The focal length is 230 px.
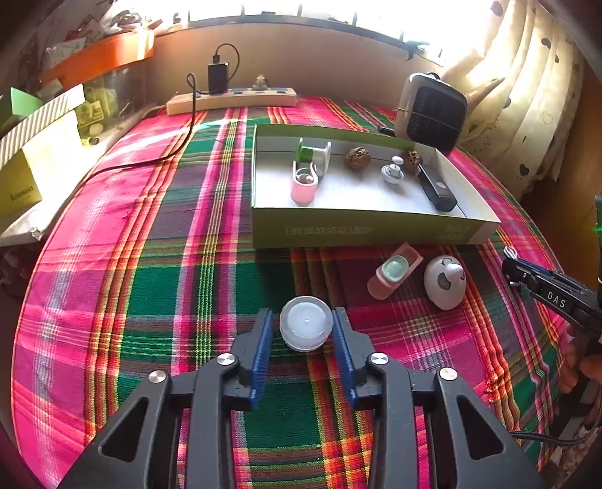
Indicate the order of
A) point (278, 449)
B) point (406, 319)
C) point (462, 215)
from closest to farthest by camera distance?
point (278, 449) → point (406, 319) → point (462, 215)

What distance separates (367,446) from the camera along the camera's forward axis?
0.088 m

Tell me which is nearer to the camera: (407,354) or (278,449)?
(278,449)

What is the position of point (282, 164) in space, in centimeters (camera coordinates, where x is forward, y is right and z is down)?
(22.9, -1.9, -9.6)

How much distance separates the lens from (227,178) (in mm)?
211

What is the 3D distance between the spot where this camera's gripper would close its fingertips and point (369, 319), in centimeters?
4.4

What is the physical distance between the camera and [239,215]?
0.585 feet

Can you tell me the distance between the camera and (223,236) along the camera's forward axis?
0.164 m

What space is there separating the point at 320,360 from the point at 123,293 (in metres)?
0.136

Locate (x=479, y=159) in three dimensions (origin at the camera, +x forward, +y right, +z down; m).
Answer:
(0.585, 0.628, -0.340)

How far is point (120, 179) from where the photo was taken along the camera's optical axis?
7.75 inches

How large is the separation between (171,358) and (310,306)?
85 millimetres

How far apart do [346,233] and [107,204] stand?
9.20 inches

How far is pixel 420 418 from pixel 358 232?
129 mm

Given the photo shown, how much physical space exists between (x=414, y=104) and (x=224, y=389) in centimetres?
39.7

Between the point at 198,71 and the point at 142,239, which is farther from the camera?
the point at 198,71

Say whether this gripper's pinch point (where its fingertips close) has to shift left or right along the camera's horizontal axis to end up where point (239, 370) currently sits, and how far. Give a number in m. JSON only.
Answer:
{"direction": "left", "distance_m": 0.022}

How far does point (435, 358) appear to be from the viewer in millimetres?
123

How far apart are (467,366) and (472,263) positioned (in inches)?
4.20

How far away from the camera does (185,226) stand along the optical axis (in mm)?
165

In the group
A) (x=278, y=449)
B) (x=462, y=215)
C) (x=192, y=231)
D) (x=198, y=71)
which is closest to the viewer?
(x=278, y=449)

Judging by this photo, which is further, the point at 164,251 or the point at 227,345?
the point at 164,251

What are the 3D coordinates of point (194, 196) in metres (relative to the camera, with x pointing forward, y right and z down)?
(0.188, -0.096, -0.053)

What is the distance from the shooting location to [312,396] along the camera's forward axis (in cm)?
10.5

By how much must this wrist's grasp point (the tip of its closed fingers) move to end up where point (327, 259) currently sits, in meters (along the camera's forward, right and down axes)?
(0.031, 0.019, -0.032)

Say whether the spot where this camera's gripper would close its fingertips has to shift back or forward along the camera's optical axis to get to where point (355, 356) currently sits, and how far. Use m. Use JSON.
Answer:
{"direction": "back", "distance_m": 0.050}

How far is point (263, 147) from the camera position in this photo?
0.237 metres
